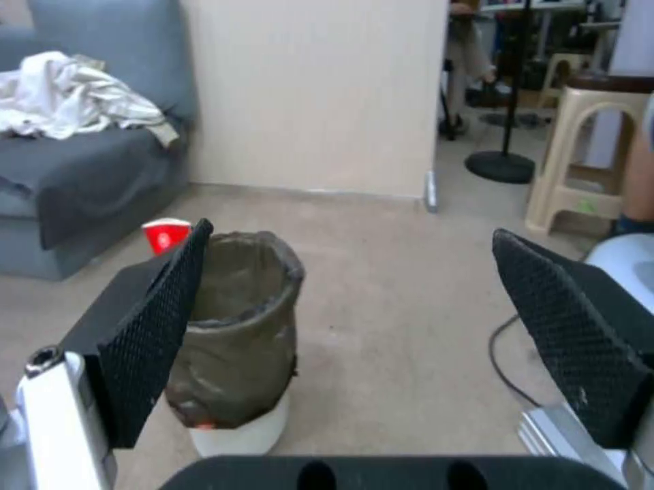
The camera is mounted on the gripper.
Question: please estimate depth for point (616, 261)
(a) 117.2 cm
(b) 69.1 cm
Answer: (b) 69.1 cm

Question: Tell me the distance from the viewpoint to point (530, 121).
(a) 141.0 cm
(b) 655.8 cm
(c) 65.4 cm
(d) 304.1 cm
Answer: (d) 304.1 cm

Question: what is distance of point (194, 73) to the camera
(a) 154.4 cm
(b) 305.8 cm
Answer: (a) 154.4 cm

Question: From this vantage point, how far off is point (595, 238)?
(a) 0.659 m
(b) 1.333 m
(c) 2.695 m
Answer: (b) 1.333 m

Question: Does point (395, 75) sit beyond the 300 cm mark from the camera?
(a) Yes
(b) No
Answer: (b) No

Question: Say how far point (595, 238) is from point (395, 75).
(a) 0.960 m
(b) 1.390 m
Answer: (a) 0.960 m

